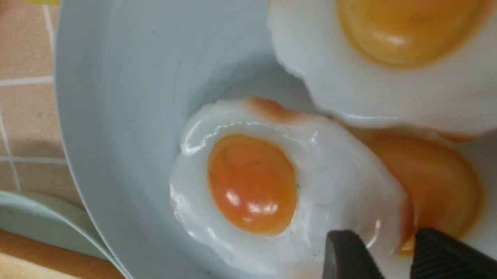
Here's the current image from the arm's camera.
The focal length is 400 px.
If you use the bread as a reference, is the egg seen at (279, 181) on the left or the right in the photo?
Right
Assess: is the egg narrow enough for a finger spread of 4 centimetres? (Y/N)
N
Answer farther or closer: relative to the camera, which way must the egg move to reach the bread?
Farther
In the image, is the bread up or down from the egg?
Down
